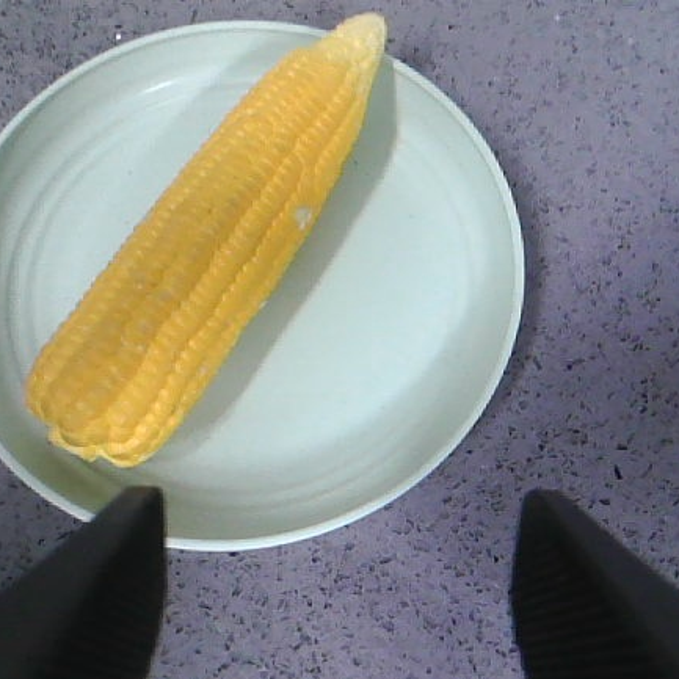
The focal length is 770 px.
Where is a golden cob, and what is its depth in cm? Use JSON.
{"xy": [146, 341], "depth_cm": 22.9}
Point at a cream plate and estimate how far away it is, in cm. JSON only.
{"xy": [369, 364], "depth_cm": 27.3}
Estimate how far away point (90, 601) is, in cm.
8.5
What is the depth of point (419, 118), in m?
0.290
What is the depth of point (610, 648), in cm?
8.5
